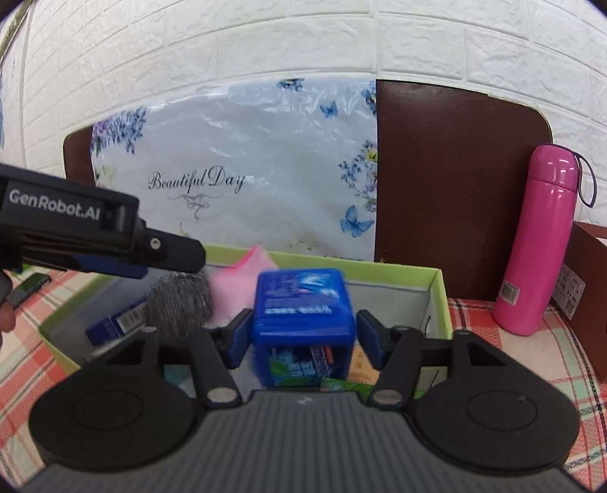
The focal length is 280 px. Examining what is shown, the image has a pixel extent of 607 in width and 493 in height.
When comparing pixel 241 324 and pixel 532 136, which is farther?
pixel 532 136

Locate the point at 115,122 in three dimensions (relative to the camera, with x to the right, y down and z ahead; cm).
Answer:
(-30.9, -20.1, 35.6)

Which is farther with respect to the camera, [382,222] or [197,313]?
[382,222]

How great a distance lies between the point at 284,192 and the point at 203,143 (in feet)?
0.411

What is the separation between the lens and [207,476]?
32 mm

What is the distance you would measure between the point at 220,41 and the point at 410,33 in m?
0.238

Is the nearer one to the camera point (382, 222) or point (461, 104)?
point (461, 104)

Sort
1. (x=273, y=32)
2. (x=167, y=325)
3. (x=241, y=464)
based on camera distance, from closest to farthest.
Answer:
(x=241, y=464)
(x=167, y=325)
(x=273, y=32)

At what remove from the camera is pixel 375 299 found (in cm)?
22.3

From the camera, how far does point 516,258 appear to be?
22.9 cm

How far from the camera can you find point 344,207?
0.312 metres

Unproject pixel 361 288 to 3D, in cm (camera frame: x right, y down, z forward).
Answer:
(4.6, 3.5, 22.2)

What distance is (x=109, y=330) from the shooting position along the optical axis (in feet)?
0.548

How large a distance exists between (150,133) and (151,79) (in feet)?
0.311

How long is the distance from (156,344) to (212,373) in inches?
0.96

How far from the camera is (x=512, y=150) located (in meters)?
0.231

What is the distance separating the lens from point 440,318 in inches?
6.35

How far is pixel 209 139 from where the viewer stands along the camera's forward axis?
1.062 ft

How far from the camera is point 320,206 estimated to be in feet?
1.048

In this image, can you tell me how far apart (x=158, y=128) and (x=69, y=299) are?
27.0cm

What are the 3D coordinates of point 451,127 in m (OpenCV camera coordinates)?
(0.153, -0.122, 0.245)

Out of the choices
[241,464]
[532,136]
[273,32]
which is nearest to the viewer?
[241,464]

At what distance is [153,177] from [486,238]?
0.455 meters
